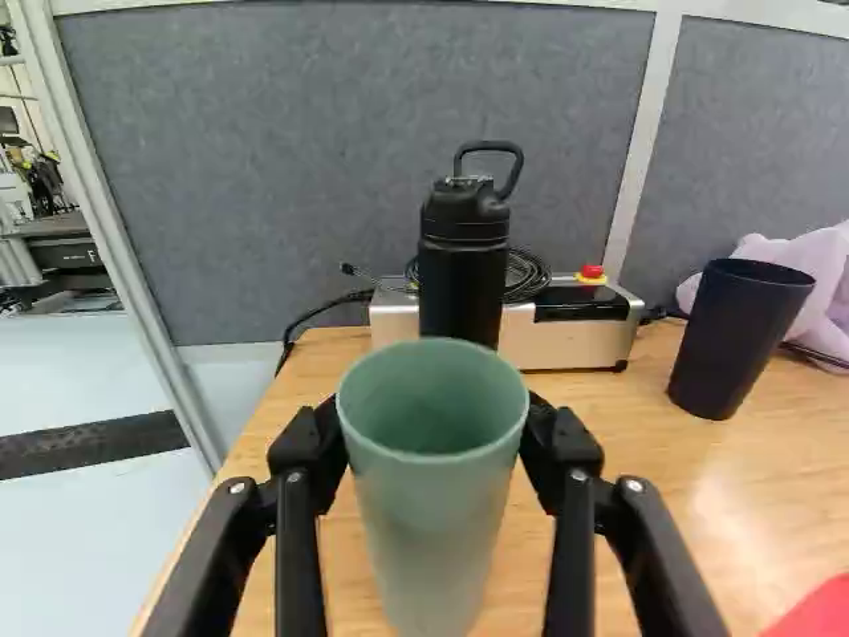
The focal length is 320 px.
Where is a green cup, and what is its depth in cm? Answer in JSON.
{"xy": [431, 408], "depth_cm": 18.8}
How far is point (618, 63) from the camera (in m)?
0.450
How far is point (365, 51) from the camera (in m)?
0.426
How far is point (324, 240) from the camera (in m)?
0.539
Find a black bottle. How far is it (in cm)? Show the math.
Location: (464, 211)
Edges: (421, 233), (507, 246)
Span in pixels = √((507 - 421)² + (246 - 233)²) = 87 px
Physical span ≈ 6.4 cm
Depth = focal length × physical span / span in pixels = 320 × 6.4 / 87 = 23.5 cm
